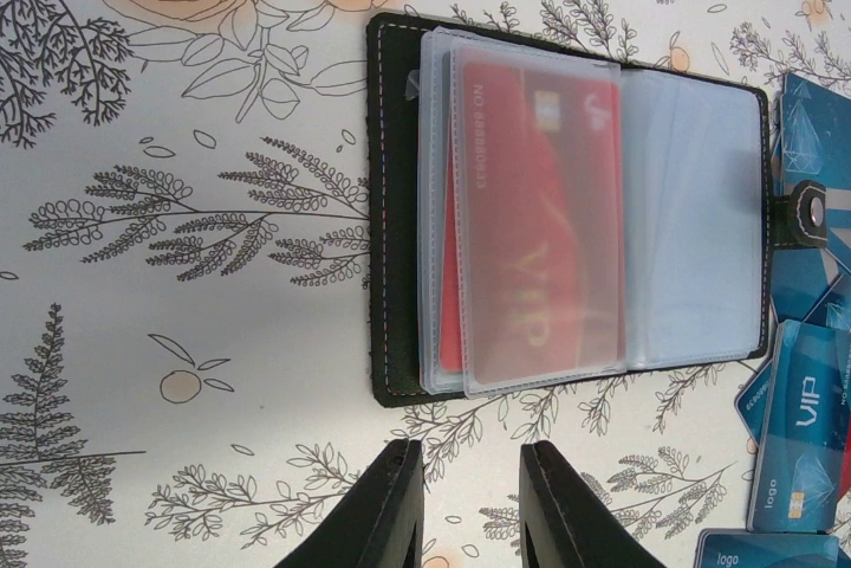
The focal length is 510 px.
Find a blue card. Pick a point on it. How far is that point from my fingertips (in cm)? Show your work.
Where the fingertips would meet: at (474, 467), depth ~ 9.5 cm
Blue card: at (801, 449), depth ~ 21.2 cm
Ahead = object depth - fingertip depth = 21.2 - 9.5 = 11.7 cm
Right of the fingertips ~ 14.0 cm
Down from the fingertips ~ 3.5 cm
Straight-line distance = sqrt(ahead**2 + right**2 + down**2) = sqrt(11.7**2 + 14.0**2 + 3.5**2) = 18.6 cm
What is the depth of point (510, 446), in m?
0.158
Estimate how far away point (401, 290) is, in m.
0.138
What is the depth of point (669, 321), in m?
0.168
